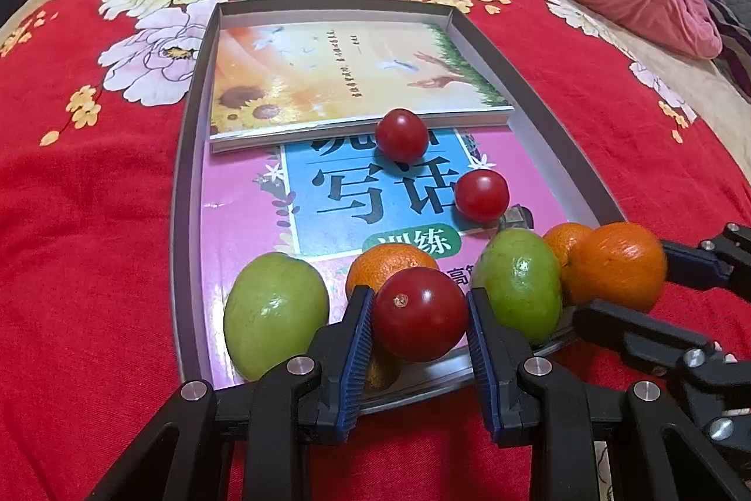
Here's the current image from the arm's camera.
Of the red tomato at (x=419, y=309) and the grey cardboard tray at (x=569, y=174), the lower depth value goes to the red tomato.
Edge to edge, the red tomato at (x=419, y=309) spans 1.1 inches.
